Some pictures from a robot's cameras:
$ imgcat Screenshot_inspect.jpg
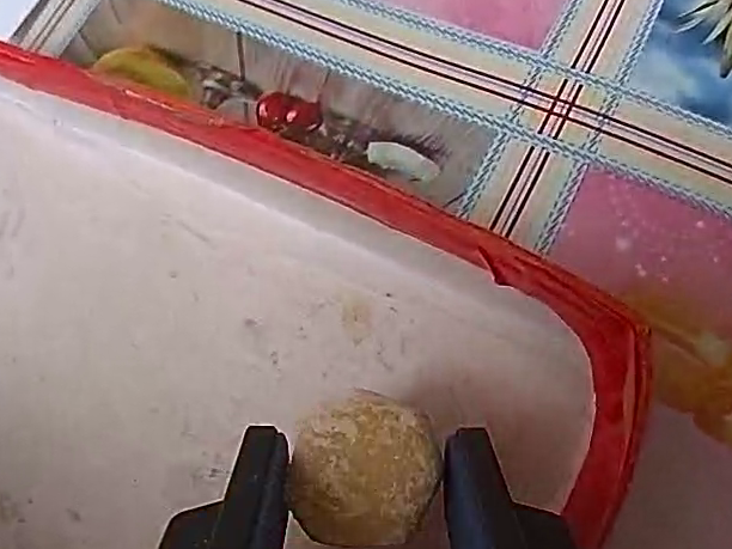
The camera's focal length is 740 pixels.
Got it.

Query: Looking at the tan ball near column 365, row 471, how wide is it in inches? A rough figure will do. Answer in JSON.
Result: {"answer_in": 1}
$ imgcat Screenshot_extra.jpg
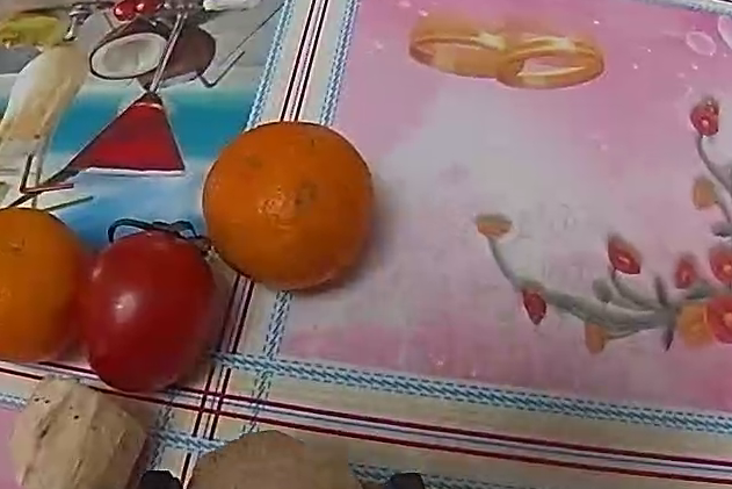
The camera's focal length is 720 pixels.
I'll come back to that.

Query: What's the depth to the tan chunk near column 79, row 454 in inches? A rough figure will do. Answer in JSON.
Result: {"answer_in": 5}
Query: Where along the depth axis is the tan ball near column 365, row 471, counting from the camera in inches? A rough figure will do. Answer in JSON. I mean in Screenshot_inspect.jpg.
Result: {"answer_in": 4}
